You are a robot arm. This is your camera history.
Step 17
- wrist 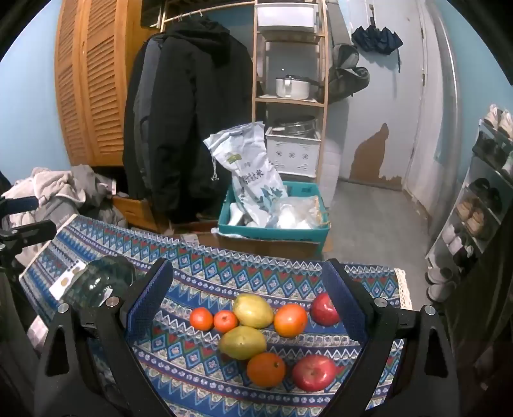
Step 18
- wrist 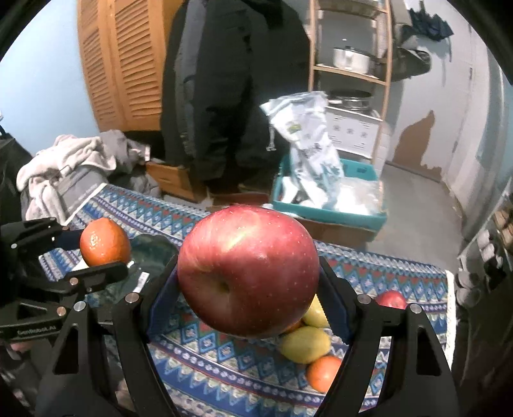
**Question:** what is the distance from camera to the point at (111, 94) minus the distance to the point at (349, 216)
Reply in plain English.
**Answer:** The point at (111, 94) sits 9.4 in further back.

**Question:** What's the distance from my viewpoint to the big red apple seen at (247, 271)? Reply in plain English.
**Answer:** Maybe 2.8 in.

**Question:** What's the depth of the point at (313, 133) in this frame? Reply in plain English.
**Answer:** Depth: 22.6 in.

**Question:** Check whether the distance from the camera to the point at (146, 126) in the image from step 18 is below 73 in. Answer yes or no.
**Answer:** yes

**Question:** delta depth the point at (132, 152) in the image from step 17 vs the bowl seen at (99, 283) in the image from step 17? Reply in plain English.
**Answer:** Looks like 11.7 in.

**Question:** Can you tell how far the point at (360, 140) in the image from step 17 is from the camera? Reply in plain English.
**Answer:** The depth is 53.3 in.

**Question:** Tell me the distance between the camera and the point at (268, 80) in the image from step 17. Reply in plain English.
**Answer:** 34.4 in from the camera.

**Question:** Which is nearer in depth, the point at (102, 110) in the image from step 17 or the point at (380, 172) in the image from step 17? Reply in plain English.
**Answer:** The point at (102, 110) in the image from step 17 sits closer.

